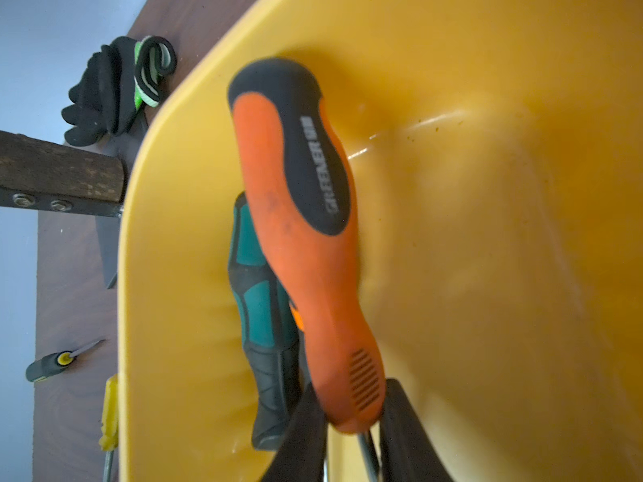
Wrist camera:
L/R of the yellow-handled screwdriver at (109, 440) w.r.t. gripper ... left
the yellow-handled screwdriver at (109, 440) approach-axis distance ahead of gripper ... 78 millimeters
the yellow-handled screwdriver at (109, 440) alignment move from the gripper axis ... left: 212 millimeters and down: 169 millimeters
